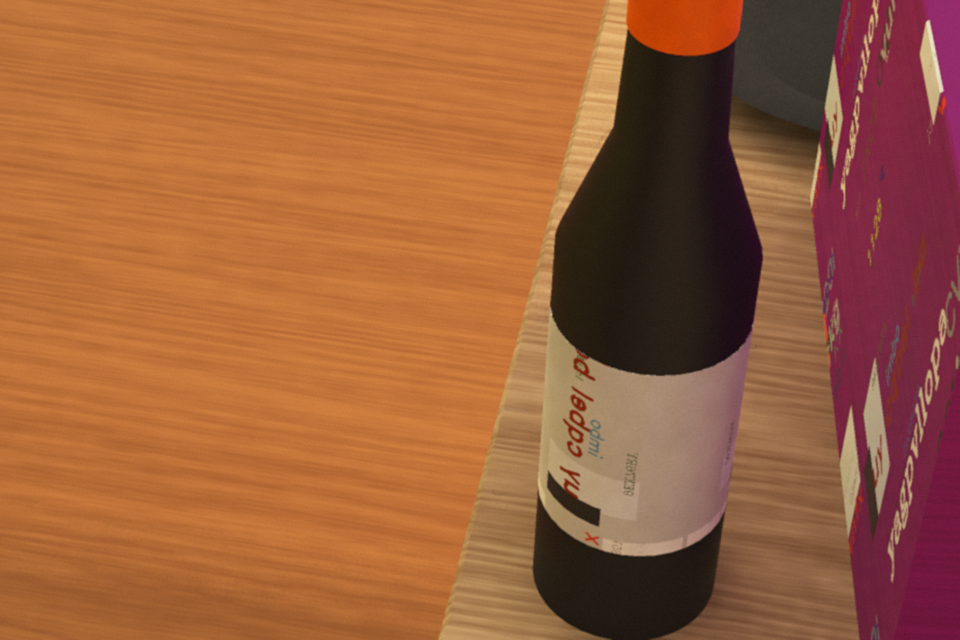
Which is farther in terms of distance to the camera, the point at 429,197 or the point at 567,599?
the point at 429,197

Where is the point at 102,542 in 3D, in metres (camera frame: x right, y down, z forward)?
(-0.291, 0.171, 1.666)

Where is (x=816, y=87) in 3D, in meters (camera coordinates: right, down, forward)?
(0.143, -0.099, 0.918)

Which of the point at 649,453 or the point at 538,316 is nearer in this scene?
the point at 649,453

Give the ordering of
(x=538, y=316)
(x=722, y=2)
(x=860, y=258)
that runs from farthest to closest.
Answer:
(x=538, y=316) > (x=860, y=258) > (x=722, y=2)

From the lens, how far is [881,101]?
0.704 m

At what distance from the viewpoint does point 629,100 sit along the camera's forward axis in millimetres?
578

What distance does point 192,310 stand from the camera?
1.873m

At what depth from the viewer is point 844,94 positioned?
787 millimetres

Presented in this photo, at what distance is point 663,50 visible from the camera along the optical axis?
56.1 cm

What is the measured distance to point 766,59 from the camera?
93.3 cm

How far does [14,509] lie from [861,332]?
109.6 centimetres

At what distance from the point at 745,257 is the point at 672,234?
2.7 centimetres

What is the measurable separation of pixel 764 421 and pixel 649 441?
0.480 feet

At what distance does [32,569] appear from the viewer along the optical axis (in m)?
1.643

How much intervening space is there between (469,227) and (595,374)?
135.4cm

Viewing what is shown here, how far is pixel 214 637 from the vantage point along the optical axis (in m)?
1.598
